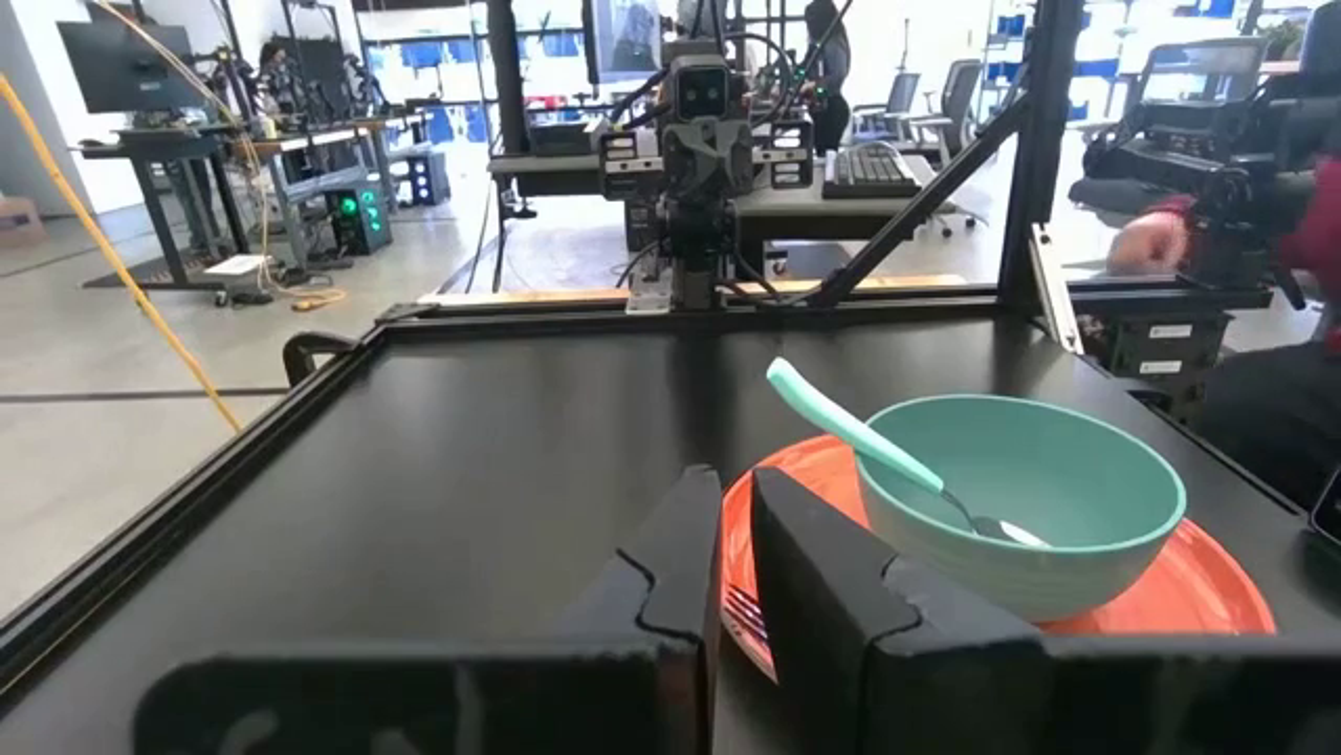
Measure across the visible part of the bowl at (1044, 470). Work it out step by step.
Real size ≈ 15.8 cm
Edges: (867, 422), (1148, 562)
Size in the image = √((1148 - 867)² + (562 - 422)²) = 314 px
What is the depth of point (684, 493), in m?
0.094
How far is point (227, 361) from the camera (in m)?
2.988
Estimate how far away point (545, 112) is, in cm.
117.0
